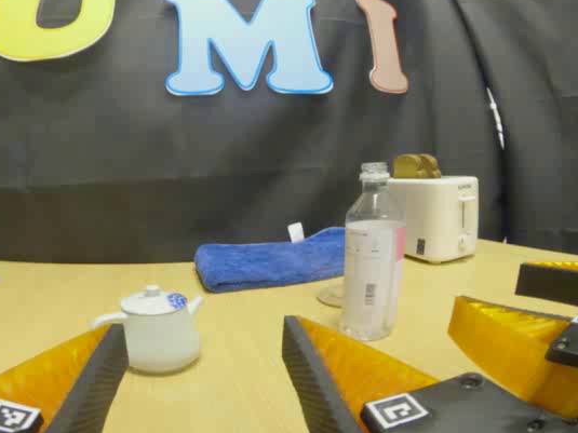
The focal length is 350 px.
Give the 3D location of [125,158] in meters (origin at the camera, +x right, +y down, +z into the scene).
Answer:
(-0.319, -0.128, 0.613)

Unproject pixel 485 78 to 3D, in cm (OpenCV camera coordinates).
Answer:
(64.4, -43.6, 86.6)

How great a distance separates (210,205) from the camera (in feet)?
2.259

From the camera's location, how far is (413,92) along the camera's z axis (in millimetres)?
829

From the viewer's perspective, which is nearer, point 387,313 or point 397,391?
point 397,391

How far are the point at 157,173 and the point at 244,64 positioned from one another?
0.330 metres

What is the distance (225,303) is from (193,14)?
0.684 meters

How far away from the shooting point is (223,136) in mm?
679

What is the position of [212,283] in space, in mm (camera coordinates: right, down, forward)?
(-111, 116, 503)

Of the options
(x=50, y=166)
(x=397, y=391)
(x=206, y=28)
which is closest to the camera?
(x=397, y=391)

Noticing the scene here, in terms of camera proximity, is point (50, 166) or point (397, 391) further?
point (50, 166)

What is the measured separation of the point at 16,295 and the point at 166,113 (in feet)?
1.592

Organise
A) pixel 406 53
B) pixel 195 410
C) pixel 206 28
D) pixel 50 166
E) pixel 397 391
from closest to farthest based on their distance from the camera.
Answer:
pixel 397 391 → pixel 195 410 → pixel 50 166 → pixel 206 28 → pixel 406 53

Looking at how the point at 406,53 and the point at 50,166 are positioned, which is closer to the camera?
the point at 50,166

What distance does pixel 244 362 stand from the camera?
1.028 feet

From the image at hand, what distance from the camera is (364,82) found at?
0.776m

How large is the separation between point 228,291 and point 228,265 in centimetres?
5.4

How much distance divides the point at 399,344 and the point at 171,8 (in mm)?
827

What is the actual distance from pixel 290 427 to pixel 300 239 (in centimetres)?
56.1

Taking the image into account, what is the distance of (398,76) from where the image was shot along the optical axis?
80.5 cm

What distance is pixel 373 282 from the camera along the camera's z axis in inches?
13.17

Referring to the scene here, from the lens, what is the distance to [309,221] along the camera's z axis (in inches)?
30.36

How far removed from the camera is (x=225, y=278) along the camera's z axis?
510mm
